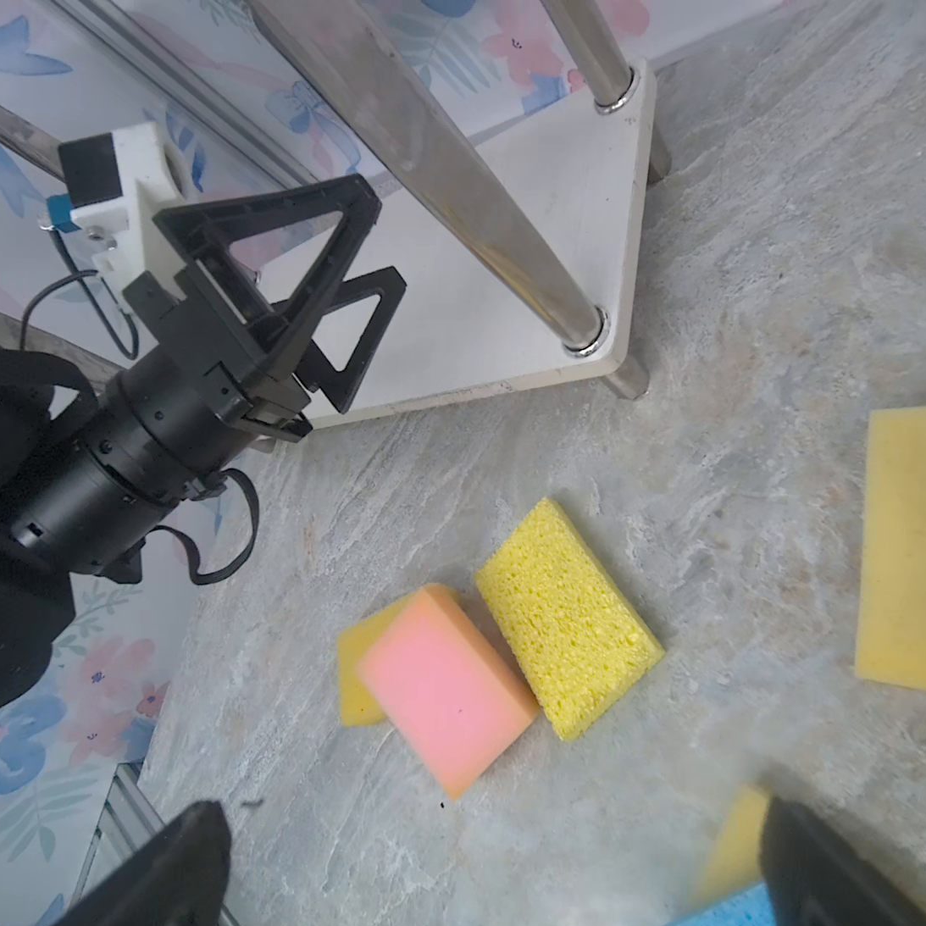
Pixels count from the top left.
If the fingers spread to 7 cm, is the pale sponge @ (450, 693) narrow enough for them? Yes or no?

No

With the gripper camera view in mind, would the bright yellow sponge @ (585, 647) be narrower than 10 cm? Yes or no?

Yes

